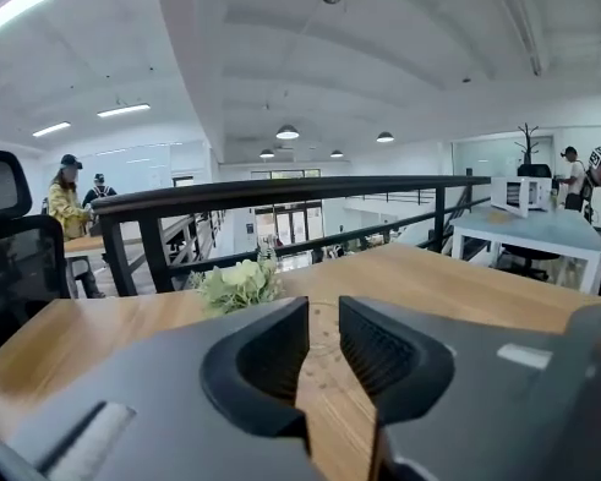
(1) Find the depth of the spot at pixel 311,64.
A. 9.5 feet
B. 16.4 feet
C. 5.5 feet
D. 3.2 feet
Solution: A
(2) Which of these is closer to the viewer: the spot at pixel 457,76 or the spot at pixel 484,283?
A. the spot at pixel 457,76
B. the spot at pixel 484,283
Solution: B
(3) Please give distance of the spot at pixel 457,76 from the spot at pixel 311,64.
A. 5.1 feet
B. 19.4 feet
C. 8.0 feet
D. 12.4 feet
Solution: D
(4) Does the spot at pixel 453,76 fall at a range of less than 5 feet from the camera?
A. No
B. Yes
Solution: A
